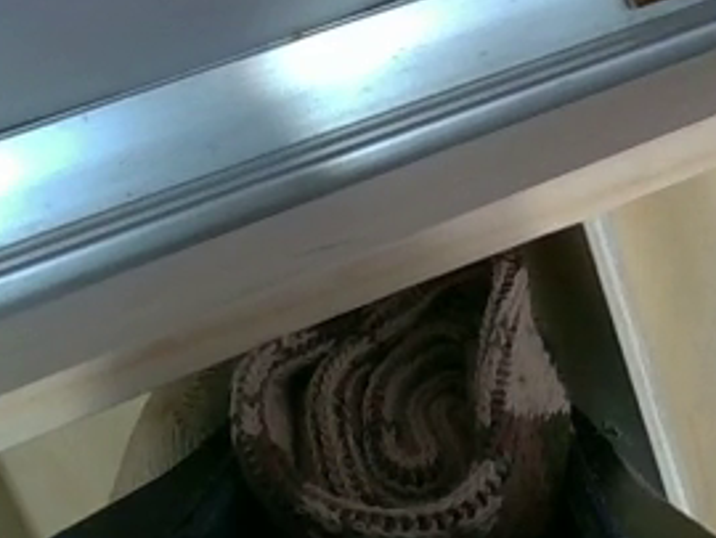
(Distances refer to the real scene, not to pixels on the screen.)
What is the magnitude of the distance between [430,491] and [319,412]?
1.5 centimetres

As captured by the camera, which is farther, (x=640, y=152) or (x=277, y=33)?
(x=277, y=33)

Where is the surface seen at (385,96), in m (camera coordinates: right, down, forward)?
(0.006, -0.035, 0.213)

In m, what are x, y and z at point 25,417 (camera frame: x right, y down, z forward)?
(-0.037, 0.017, 0.119)

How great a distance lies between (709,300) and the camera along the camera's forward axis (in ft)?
0.573

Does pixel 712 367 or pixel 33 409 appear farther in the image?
pixel 712 367

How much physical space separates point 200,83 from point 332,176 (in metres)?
0.031

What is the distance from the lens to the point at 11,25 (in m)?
0.197

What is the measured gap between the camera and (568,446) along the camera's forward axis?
118mm

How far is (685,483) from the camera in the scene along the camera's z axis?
0.589 feet

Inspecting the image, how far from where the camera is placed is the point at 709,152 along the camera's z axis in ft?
0.400

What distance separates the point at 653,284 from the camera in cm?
17.3

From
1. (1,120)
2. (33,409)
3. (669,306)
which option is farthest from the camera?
(1,120)

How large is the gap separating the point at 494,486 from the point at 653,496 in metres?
0.018

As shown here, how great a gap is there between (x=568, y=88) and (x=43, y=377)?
0.130 m

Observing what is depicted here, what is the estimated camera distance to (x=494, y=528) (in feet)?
0.366

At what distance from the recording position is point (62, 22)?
0.198m

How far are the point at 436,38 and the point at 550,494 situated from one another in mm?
122

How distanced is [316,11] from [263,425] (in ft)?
0.375

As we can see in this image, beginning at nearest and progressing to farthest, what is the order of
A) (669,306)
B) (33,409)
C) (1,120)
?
(33,409) → (669,306) → (1,120)

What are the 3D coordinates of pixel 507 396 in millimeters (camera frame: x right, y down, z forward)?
(17, 14, 115)

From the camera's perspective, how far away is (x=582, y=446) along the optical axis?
11.8cm
